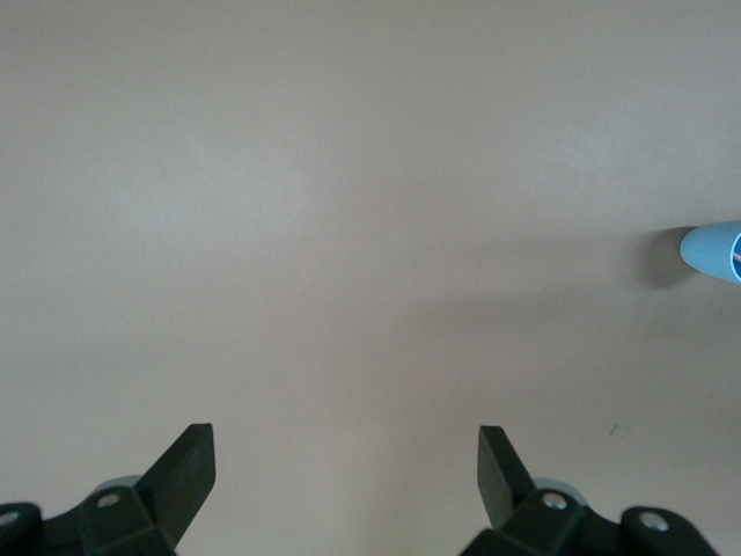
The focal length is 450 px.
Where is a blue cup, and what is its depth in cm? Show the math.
Position in the image: (709, 248)
Endpoints: (710, 225), (710, 275)
Size in the image = 275 - 225 = 50 px
Physical size ≈ 6.2 cm
Depth = focal length × physical size / size in the image = 450 × 6.2 / 50 = 55.8 cm
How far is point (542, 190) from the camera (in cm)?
58.5
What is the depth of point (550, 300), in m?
0.605
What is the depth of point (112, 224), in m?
0.596
